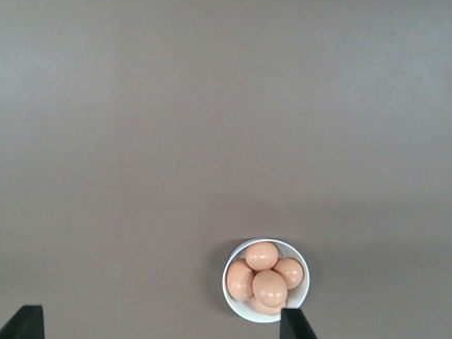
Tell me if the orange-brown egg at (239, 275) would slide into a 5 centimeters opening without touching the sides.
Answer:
yes
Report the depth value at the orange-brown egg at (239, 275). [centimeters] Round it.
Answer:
I'd say 54 centimeters.
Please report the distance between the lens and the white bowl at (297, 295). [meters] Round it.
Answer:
The camera is 0.55 meters from the white bowl at (297, 295).
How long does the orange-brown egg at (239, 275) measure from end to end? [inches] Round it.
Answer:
It's about 2 inches long.
